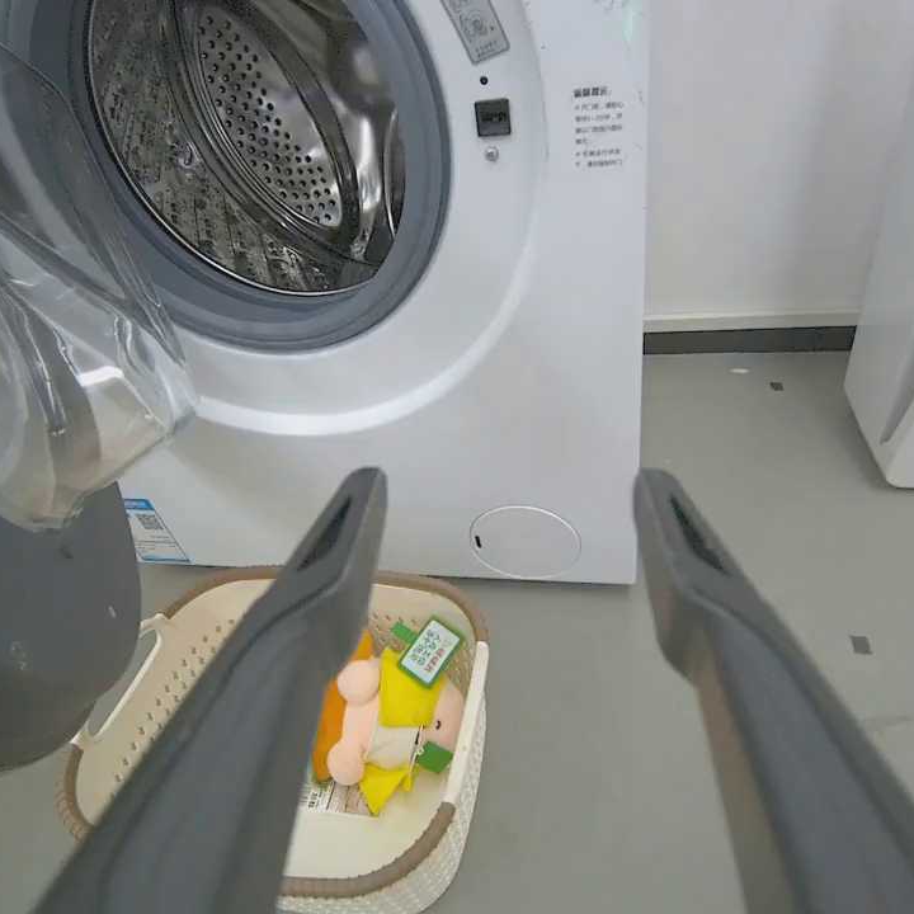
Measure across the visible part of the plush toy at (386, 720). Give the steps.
Real size ≈ 10.7 cm
Edge pixels: (331, 776), (423, 684)
Size in the image = √((423 − 331)² + (776 − 684)²) = 130 px
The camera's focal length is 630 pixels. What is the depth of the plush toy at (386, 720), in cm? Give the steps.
Depth = focal length × real size ÷ size in the image = 630 × 10.7 ÷ 130 = 51.9 cm
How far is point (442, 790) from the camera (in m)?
0.525
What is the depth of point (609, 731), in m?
0.576
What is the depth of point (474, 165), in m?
0.430
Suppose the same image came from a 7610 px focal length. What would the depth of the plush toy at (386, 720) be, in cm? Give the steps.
Depth = focal length × real size ÷ size in the image = 7610 × 10.7 ÷ 130 = 626.4 cm
